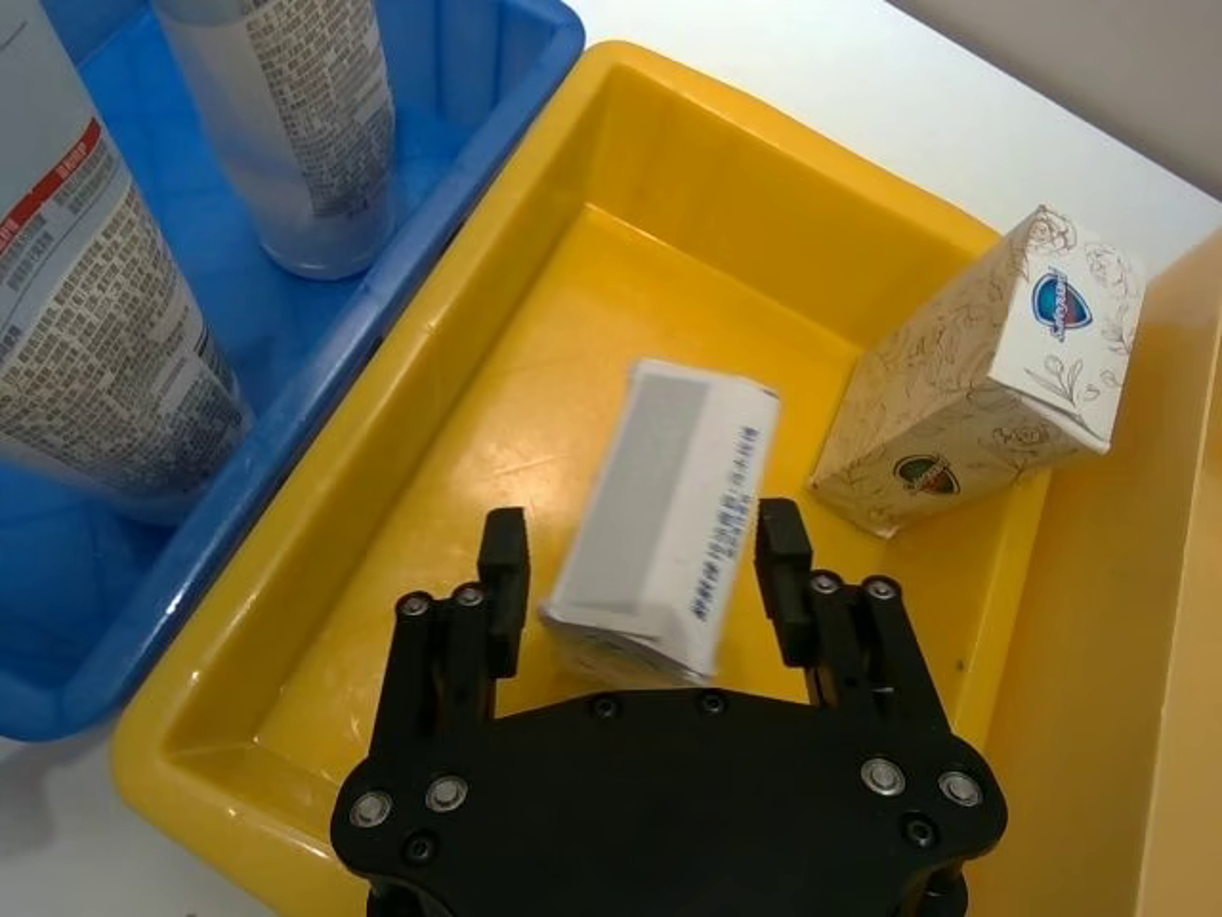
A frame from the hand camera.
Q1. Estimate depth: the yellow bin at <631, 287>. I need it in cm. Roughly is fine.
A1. 28cm

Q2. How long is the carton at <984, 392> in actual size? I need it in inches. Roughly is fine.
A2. 4in

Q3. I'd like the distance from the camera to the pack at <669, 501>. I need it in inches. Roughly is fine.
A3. 6in

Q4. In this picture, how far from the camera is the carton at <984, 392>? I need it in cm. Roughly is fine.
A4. 18cm

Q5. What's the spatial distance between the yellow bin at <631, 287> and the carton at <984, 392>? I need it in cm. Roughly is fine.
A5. 14cm

